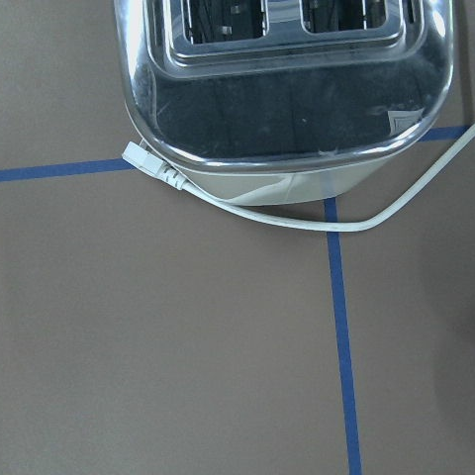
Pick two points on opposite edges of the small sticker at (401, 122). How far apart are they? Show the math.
Real span ≈ 1.2 cm
Endpoints: (390, 123), (418, 121)
Span in the image = sqrt((418 - 390)^2 + (123 - 121)^2) = 28 px
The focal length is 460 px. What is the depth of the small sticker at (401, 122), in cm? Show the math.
Distance = focal length * real span / span in the image = 460 * 1.2 / 28 = 19.7 cm
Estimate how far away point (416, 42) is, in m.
0.205
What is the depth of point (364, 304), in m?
0.384
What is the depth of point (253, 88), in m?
0.204
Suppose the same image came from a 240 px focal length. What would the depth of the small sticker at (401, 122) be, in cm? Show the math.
Distance = focal length * real span / span in the image = 240 * 1.2 / 28 = 10.3 cm
